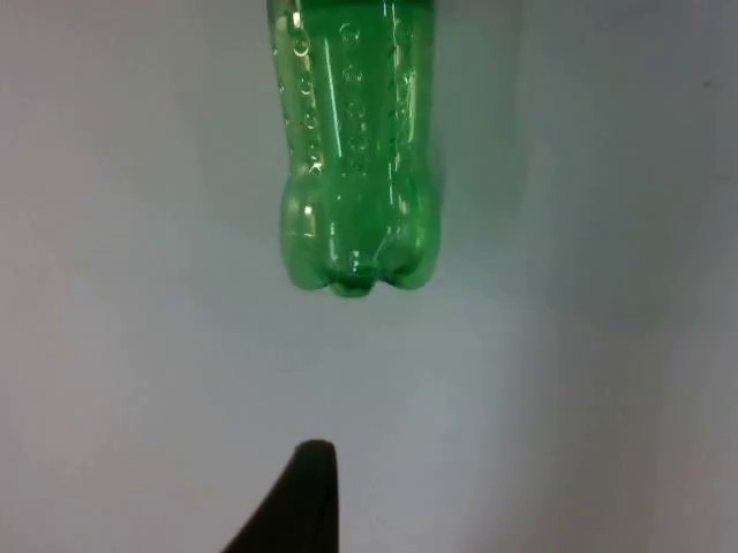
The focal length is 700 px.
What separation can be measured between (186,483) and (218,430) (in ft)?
0.107

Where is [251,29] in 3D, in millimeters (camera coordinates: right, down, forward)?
(-48, -111, 293)

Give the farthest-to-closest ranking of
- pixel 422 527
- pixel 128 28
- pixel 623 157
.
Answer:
pixel 422 527, pixel 128 28, pixel 623 157

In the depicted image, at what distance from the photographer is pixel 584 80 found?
277mm

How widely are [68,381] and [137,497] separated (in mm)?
65

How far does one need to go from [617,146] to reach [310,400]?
169 mm

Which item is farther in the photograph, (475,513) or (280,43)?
(475,513)

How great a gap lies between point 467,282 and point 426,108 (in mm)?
77

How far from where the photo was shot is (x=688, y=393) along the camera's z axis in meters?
0.295

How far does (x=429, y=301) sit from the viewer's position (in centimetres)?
30.3

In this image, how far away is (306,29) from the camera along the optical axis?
9.25 inches

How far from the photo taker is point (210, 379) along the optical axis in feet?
1.068

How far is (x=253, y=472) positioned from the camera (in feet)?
1.089

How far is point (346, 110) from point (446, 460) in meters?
0.163

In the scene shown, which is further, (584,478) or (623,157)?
(584,478)

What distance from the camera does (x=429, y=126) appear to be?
0.289 meters

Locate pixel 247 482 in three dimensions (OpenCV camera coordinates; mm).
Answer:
(-57, 88, 333)

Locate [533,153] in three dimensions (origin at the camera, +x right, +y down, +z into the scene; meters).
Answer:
(0.067, -0.058, 0.285)

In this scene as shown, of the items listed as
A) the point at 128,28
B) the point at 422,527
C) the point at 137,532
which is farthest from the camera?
the point at 137,532

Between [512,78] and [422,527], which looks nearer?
[512,78]

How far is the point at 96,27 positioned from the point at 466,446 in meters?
0.243

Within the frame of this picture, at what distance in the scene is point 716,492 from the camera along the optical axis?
0.302 m

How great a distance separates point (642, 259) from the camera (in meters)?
0.287
